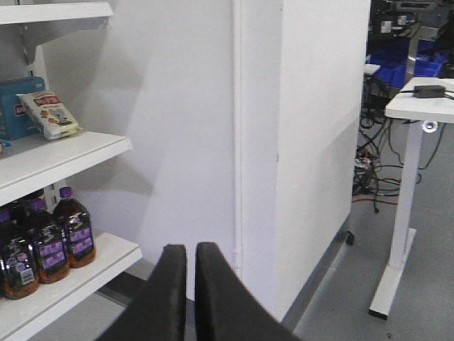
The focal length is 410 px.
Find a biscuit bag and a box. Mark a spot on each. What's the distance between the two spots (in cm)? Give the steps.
Biscuit bag: pixel (45, 109), depth ≈ 103.9 cm
Box: pixel (12, 124), depth ≈ 105.7 cm
Gap across the image ≈ 9.7 cm
Depth gap = 105.7 − 103.9 = 1.8 cm
Straight-line distance = √(gap across the image² + depth gap²) = √(9.7² + 1.8²) = 9.9 cm
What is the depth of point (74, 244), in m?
1.024
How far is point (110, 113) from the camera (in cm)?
127.8
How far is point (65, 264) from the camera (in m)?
1.010
